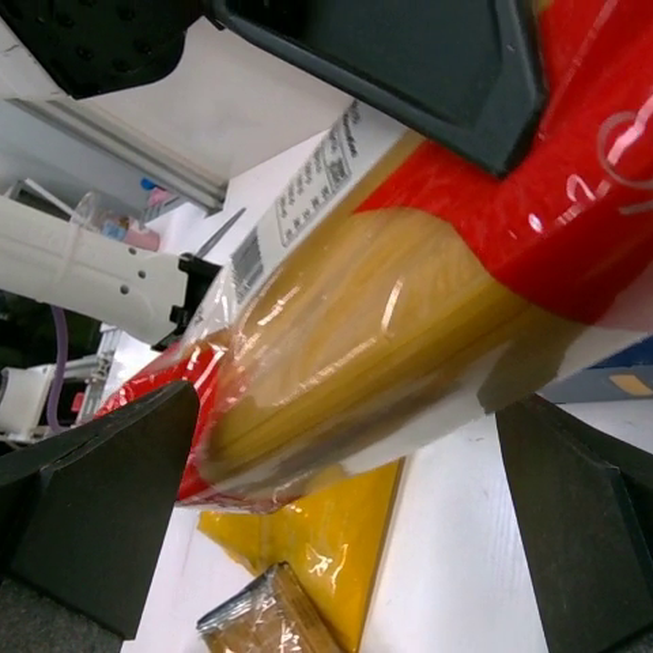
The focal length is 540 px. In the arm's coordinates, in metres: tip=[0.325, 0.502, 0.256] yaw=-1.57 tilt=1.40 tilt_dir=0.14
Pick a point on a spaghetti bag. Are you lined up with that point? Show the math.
Spaghetti bag: at (410, 291)
Spot straight below the gripper: (344, 391)
Error right in the picture ~ 0.053 m
Error up in the picture ~ -0.009 m (as if seen from straight overhead; perspective puts the point's pixel above the landing spot)
Picture right, in the arm's axes = (cos(yaw), sin(yaw)) = (cos(-1.57), sin(-1.57)) = (0.001, -1.000)
Picture up, in the arm's axes = (-sin(yaw), cos(yaw)) = (1.000, 0.001)
Move = error right * picture right + error up * picture up = 0.053 * (0.001, -1.000) + (-0.009) * (1.000, 0.001) = (-0.009, -0.053) m
Goal = tip + move = (0.325, 0.502) + (-0.009, -0.053) = (0.316, 0.449) m
Distance to move = sqrt((-0.009)**2 + (-0.053)**2) = 0.054 m
Lined up (within 0.02 m)? 0.054 >= 0.02, so no
